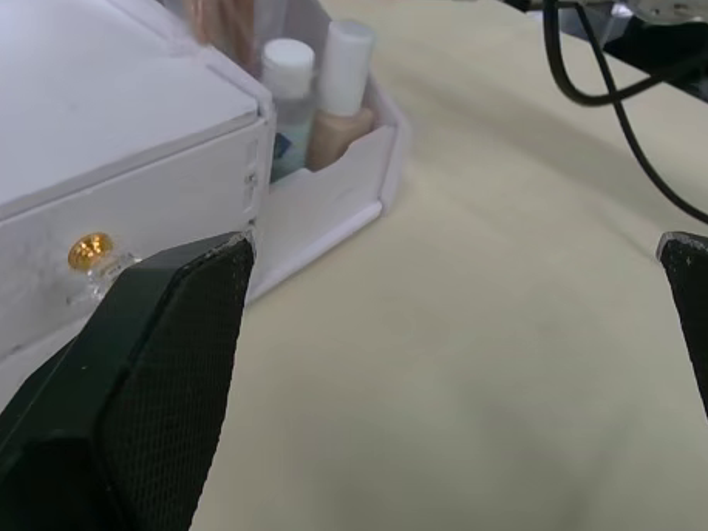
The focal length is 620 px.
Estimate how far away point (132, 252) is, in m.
0.209
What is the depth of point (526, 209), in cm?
42.1
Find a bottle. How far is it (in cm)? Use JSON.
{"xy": [345, 121], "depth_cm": 32.0}
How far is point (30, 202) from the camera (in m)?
0.169
